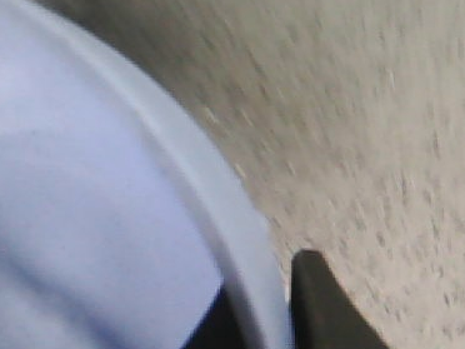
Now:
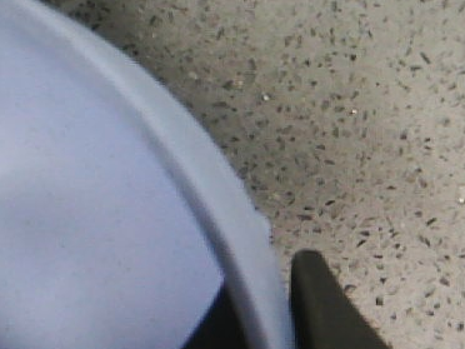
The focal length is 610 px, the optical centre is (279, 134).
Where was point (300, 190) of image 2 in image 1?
[330, 134]
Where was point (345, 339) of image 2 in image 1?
on the gripper
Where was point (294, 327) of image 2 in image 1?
on the gripper
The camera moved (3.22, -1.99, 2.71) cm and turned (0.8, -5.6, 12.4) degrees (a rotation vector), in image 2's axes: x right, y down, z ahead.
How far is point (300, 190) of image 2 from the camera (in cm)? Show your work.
In image 1: (330, 134)
Lens distortion: small
Corrected for the turn = (330, 134) rotated by (-0.8, 5.6, -12.4) degrees = (390, 125)
Parallax in x = 390 - 300 = 90 px
Pixels from centre = 390 - 279 = 111 px
Depth = (focal length * move right - pixels from centre * move ahead) / parallax = (610 * 3.22 - 111 * 2.71) / 90 = (1964.2 - 300.81) / 90 = 1663.39 / 90 = 18.5 cm
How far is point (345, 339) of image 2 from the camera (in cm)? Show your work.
In image 1: it moves with the camera, so can't triangulate
Depth ~ 8.3 cm
